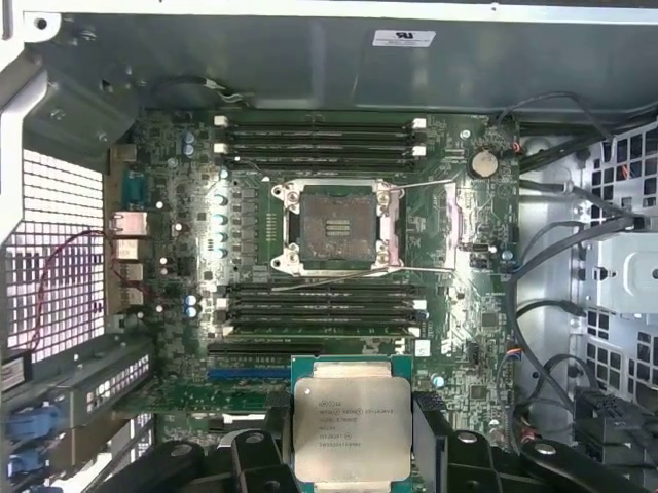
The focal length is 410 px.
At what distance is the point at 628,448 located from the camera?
0.830 ft

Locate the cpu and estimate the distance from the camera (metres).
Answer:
(352, 421), 0.144 metres

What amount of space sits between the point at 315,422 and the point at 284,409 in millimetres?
18

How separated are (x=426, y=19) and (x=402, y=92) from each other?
0.382 ft

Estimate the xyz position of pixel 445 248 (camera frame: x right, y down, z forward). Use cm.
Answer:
(9.3, -0.3, 32.5)

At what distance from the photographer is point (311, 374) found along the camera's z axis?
0.146m

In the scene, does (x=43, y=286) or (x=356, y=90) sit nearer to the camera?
(x=43, y=286)

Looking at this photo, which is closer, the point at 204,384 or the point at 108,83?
the point at 108,83

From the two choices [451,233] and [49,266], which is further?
[451,233]

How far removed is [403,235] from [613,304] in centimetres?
14.6

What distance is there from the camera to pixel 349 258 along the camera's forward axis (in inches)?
12.59

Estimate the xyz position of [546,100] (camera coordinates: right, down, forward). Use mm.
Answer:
(161, -112, 297)

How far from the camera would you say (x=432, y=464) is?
0.113 meters

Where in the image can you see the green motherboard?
[468, 354]

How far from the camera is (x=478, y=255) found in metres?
0.326

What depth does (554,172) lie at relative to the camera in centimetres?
34.4

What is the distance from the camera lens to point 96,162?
27.3 cm

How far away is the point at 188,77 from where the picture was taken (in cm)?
26.3

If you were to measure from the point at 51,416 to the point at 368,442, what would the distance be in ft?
0.550
